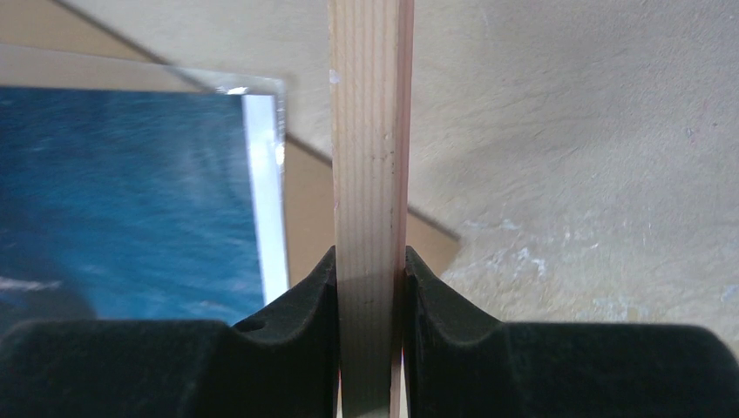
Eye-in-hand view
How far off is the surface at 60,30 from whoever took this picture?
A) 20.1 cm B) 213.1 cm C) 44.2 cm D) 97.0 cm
A) 20.1 cm
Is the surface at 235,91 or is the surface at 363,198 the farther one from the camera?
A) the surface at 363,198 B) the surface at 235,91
B) the surface at 235,91
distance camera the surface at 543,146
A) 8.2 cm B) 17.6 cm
B) 17.6 cm
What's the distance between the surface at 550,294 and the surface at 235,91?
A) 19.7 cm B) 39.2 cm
A) 19.7 cm
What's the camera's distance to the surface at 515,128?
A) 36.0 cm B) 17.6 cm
B) 17.6 cm
